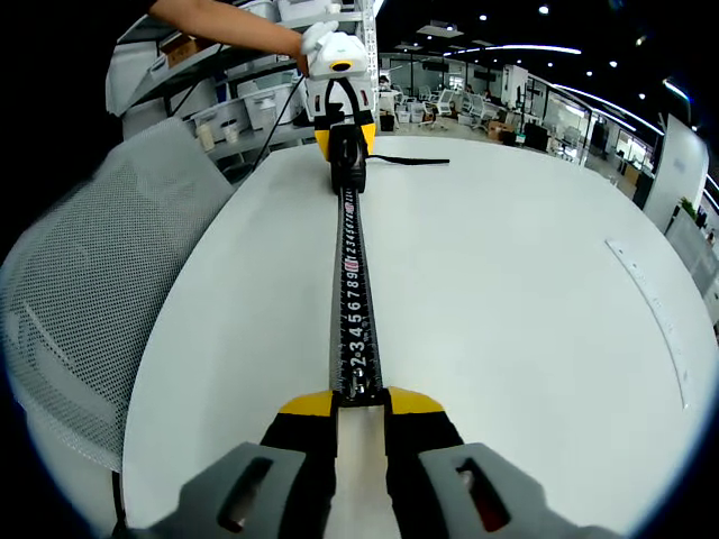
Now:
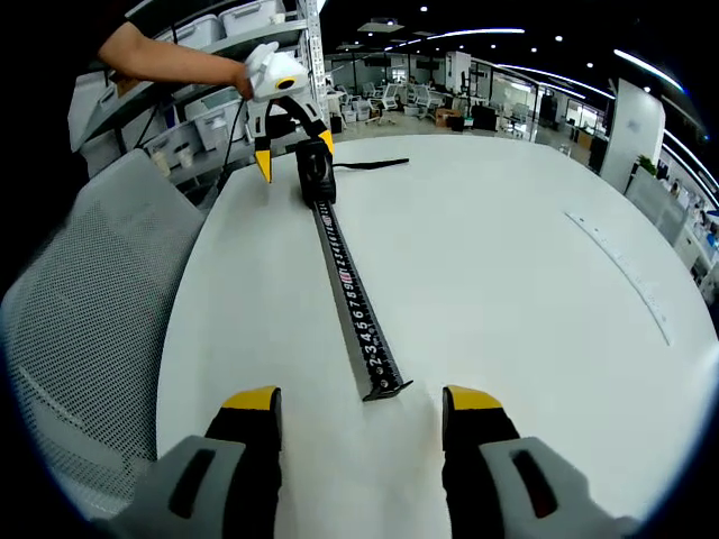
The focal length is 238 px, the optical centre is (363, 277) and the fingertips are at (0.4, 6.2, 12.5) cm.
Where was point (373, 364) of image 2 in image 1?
[354, 364]
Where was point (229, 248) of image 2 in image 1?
[249, 225]
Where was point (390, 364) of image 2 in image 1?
[374, 365]
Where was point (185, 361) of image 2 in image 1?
[178, 325]
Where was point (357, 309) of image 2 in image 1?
[355, 300]
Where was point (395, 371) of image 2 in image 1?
[378, 374]
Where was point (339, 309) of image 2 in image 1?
[334, 298]
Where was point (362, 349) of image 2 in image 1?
[343, 346]
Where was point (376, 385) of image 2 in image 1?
[350, 388]
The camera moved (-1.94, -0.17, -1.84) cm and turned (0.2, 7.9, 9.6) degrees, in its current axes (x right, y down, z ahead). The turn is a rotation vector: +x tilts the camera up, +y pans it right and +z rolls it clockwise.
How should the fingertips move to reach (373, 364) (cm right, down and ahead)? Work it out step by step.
In image 1: (354, 364)
Lens distortion: small
Corrected for the turn = (354, 364) rotated by (-0.2, -7.9, -9.6) degrees = (336, 369)
Parallax in x = 336 - 373 = -37 px
Pixels from centre = 336 - 363 = -27 px
Depth = (focal length · move right - pixels from centre · move ahead) / parallax = (238 · (-1.94) - (-27) · (-1.84)) / (-37) = (-461.72 - 49.68) / (-37) = -511.4 / (-37) = 13.8 cm
Right of the camera ≈ 0.6 cm
Down from the camera ≈ 5.3 cm
From the fingertips = (right, down, depth) - fingertips = (0.6, 5.3, 13.8) - (0.4, 6.2, 12.5) = (0.2, -0.9, 1.3) cm
Between the fingers? maybe
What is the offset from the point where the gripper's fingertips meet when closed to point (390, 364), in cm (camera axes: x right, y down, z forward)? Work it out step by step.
In image 1: (374, 365)
Lens distortion: small
Corrected for the turn = (374, 365) rotated by (-0.2, -7.9, -9.6) degrees = (356, 366)
Parallax in x = 356 - 390 = -34 px
Pixels from centre = 356 - 363 = -7 px
Depth = (focal length · move right - pixels from centre · move ahead) / parallax = (238 · (-1.94) - (-7) · (-1.84)) / (-34) = (-461.72 - 12.88) / (-34) = -474.6 / (-34) = 14.0 cm
Right of the camera ≈ 1.6 cm
Down from the camera ≈ 5.4 cm
From the fingertips = (right, down, depth) - fingertips = (1.6, 5.4, 14.0) - (0.4, 6.2, 12.5) = (1.2, -0.8, 1.5) cm
Between the fingers? maybe
